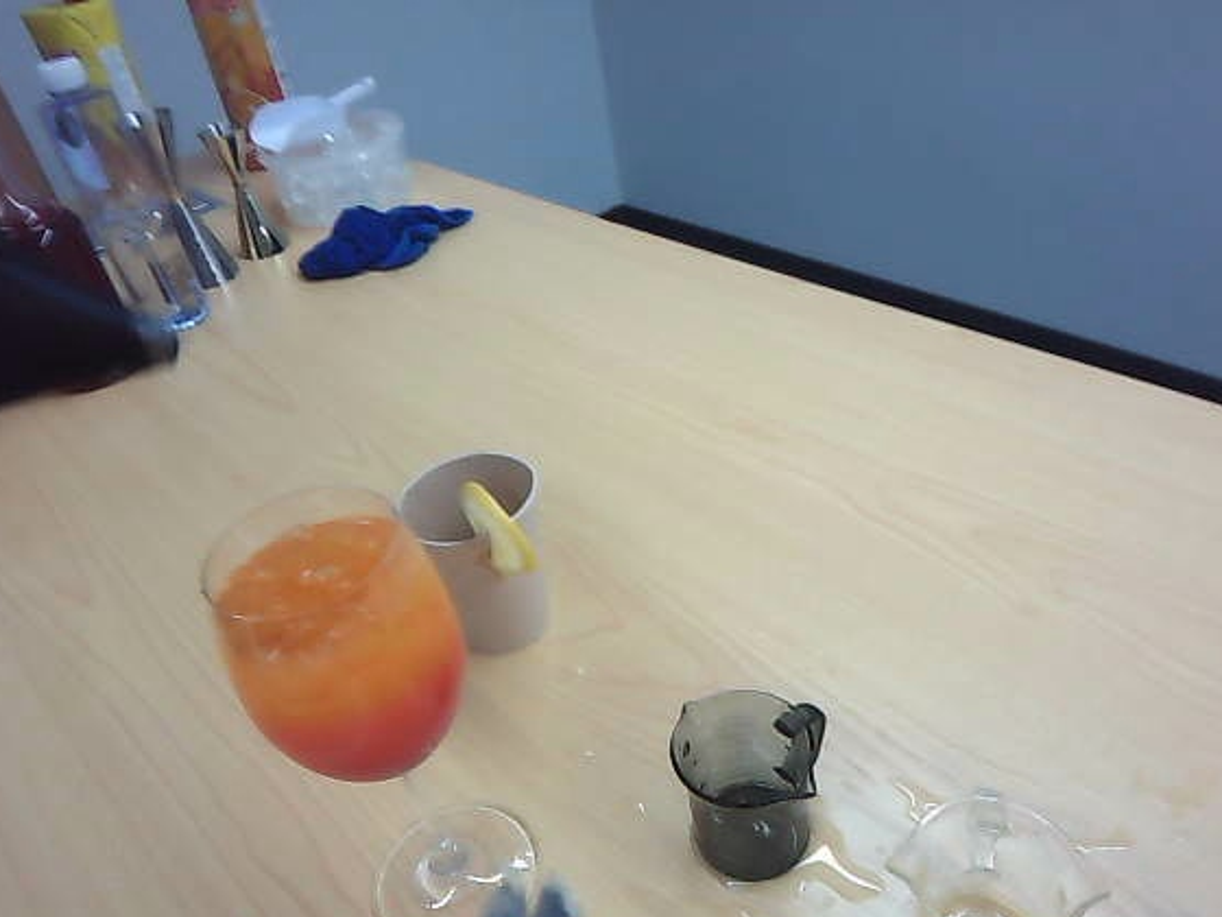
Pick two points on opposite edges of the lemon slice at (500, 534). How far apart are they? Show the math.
Actual size ≈ 5.3 cm
Edge pixels: (471, 481), (521, 571)
Apparent size = √((521 − 471)² + (571 − 481)²) = 103 px
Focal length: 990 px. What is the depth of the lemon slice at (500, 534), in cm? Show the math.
Depth = focal length × actual size ÷ apparent size = 990 × 5.3 ÷ 103 = 50.9 cm
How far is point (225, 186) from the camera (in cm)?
114.3
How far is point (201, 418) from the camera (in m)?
0.80
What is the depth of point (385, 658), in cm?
31.8
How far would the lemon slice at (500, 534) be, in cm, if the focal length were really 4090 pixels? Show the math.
Depth = focal length × actual size ÷ apparent size = 4090 × 5.3 ÷ 103 = 210.5 cm
